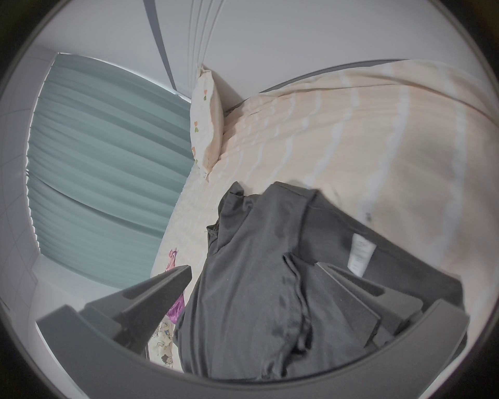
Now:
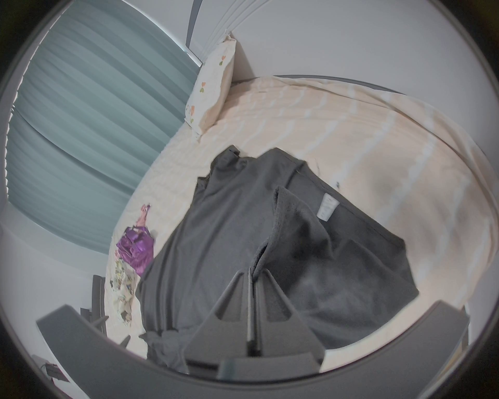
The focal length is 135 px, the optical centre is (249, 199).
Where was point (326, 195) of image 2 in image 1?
[356, 238]
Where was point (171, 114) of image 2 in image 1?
[182, 155]
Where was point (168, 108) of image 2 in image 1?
[177, 151]
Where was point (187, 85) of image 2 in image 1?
[188, 125]
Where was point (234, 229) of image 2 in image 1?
[252, 286]
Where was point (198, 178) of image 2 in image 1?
[207, 228]
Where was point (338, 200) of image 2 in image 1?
[374, 242]
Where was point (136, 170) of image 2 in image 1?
[160, 213]
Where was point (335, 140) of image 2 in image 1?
[349, 149]
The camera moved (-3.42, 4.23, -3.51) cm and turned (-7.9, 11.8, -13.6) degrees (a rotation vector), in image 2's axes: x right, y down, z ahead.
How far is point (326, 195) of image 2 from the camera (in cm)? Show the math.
Match in image 1: (356, 238)
Lens distortion: too large to triangulate
Depth by eye ≈ 15.9 cm
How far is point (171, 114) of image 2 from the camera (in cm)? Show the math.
Match in image 1: (182, 155)
Lens distortion: too large to triangulate
Depth by eye ≈ 112.0 cm
